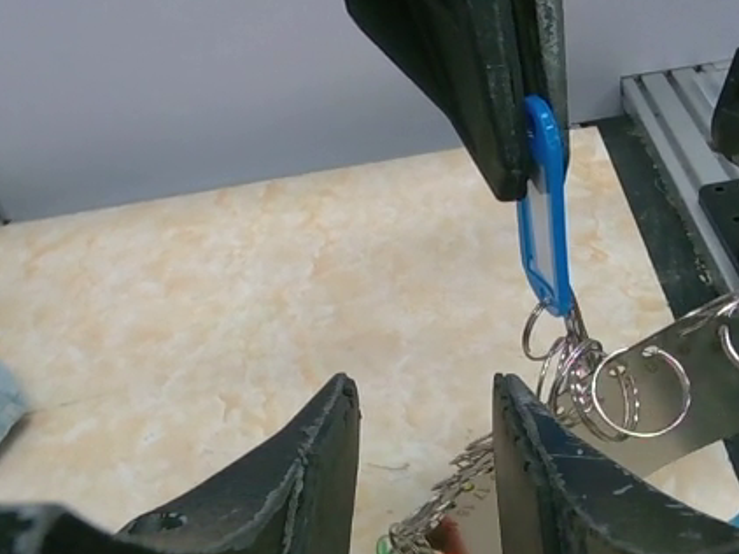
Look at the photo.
**Distance between end-effector fingertips and the blue tag near (543, 241), in centimetres? Answer in a sentence.**
It measures 4.1 centimetres.

